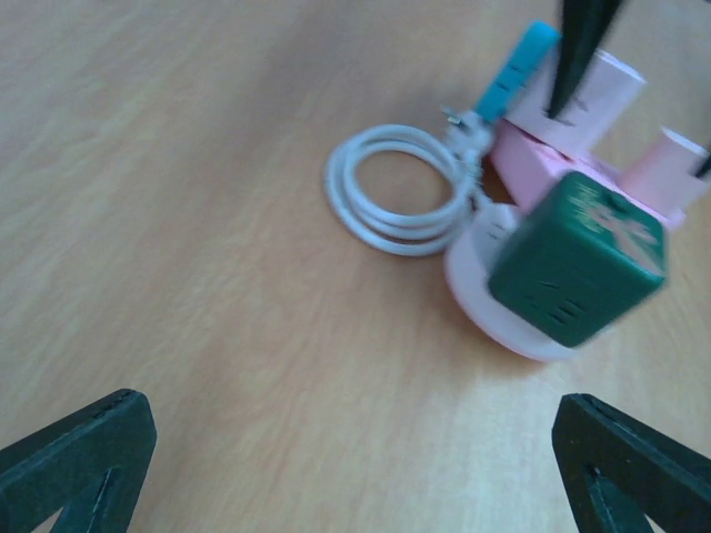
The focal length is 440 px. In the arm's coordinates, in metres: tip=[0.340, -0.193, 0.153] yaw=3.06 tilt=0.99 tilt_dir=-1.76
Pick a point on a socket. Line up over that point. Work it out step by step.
Socket: pixel (470, 275)
Going straight down, the gripper lands at: (310, 471)
Error right in the picture: about 0.080 m
Error up in the picture: about 0.099 m
Picture right, in the arm's axes = (cos(yaw), sin(yaw)) = (cos(3.06), sin(3.06)) = (-0.997, 0.082)
Picture up, in the arm's axes = (-sin(yaw), cos(yaw)) = (-0.082, -0.997)
Move = error right * picture right + error up * picture up = 0.080 * (-0.997, 0.082) + 0.099 * (-0.082, -0.997) = (-0.088, -0.092) m
Goal = tip + move = (0.340, -0.193) + (-0.088, -0.092) = (0.252, -0.285) m
Distance to move = sqrt((-0.088)^2 + (-0.092)^2) = 0.127 m
Lined up before moving (within 0.02 m)? 0.127 >= 0.02, so no
